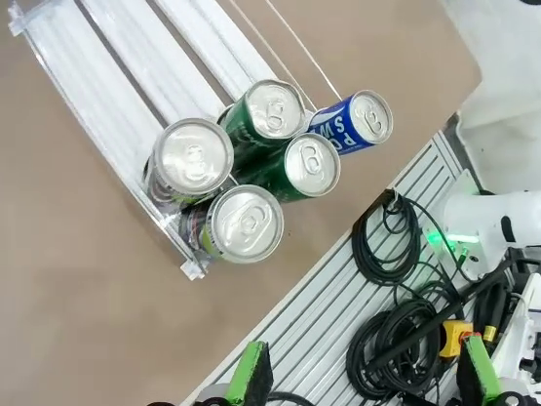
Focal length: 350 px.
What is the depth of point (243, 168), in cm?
31.9
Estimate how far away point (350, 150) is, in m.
0.333
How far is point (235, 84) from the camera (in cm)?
38.2
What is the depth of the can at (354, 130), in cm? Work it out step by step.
Actual span ≈ 4.9 cm
Opposite edges: (340, 101), (363, 149)
Span in the image = √((363 - 340)² + (149 - 101)²) = 53 px
Depth = focal length × actual span / span in the image = 350 × 4.9 / 53 = 32.4 cm
